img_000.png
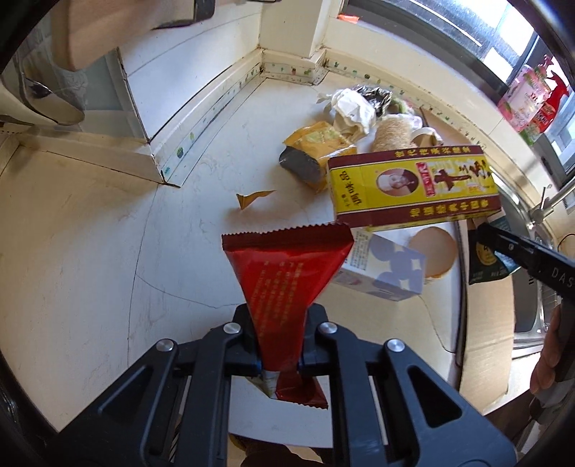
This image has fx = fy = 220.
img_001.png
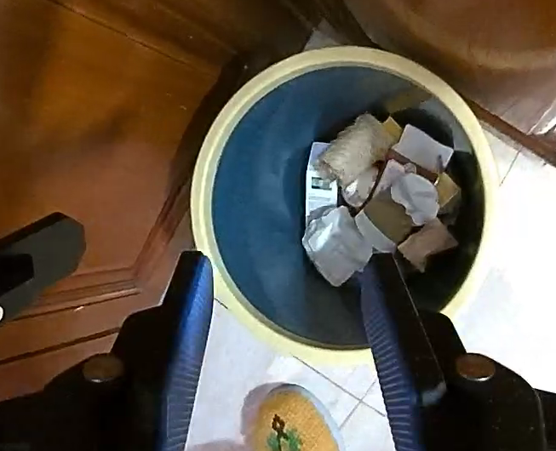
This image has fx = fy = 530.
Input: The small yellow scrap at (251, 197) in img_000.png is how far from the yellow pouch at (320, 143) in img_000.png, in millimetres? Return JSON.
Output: {"value_mm": 85}
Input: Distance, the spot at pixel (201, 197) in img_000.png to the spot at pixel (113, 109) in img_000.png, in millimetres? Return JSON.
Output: {"value_mm": 129}
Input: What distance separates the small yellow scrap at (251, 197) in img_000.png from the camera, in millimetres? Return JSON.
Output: {"value_mm": 204}
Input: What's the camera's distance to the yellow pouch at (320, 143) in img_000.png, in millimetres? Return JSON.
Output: {"value_mm": 206}
